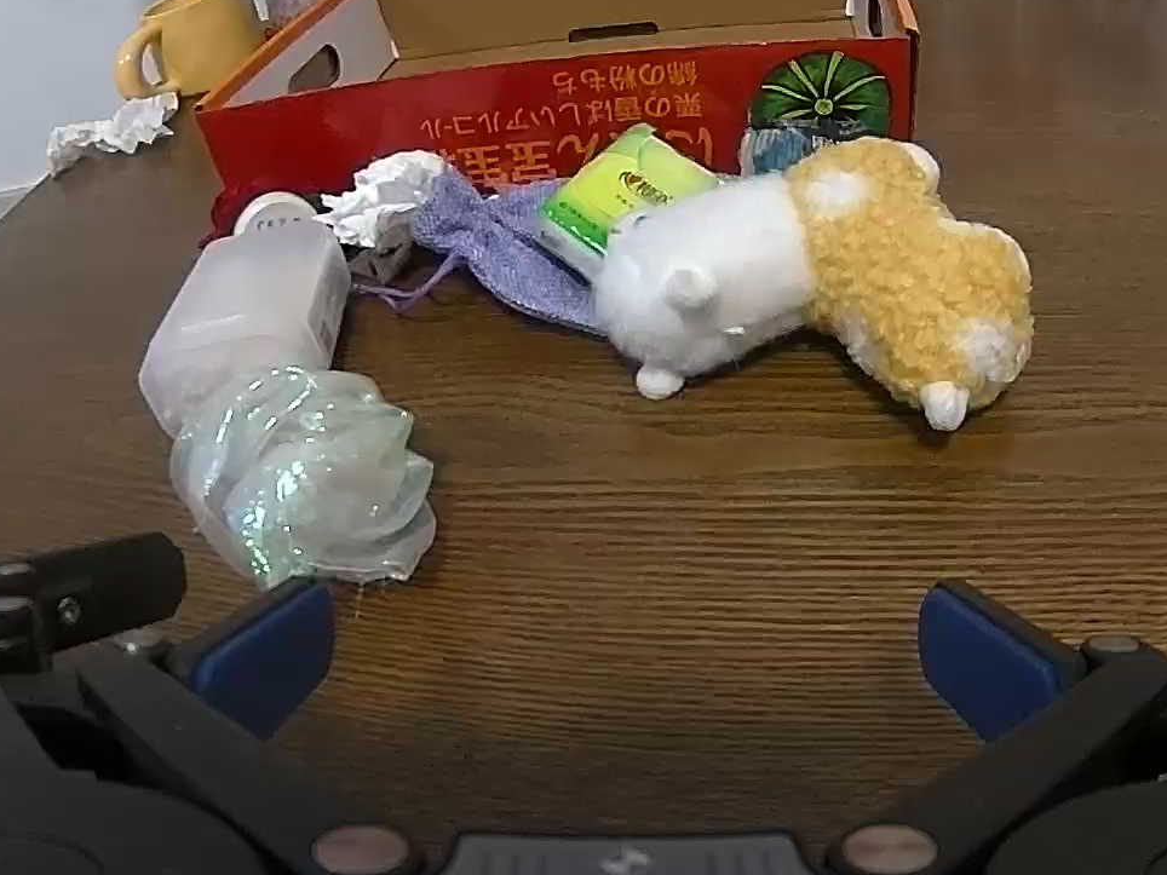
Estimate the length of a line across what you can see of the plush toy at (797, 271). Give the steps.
True size ≈ 12.8 cm
Opposite edges: (607, 251), (1028, 297)
Apparent size = √((1028 - 607)² + (297 - 251)²) = 424 px
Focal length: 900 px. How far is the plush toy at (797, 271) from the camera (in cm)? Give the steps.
Distance = focal length × true size / apparent size = 900 × 12.8 / 424 = 27.2 cm
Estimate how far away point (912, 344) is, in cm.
24.1
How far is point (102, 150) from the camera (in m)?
0.582
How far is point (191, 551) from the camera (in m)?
0.265
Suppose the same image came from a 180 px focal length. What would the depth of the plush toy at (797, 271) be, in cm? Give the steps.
Distance = focal length × true size / apparent size = 180 × 12.8 / 424 = 5.4 cm
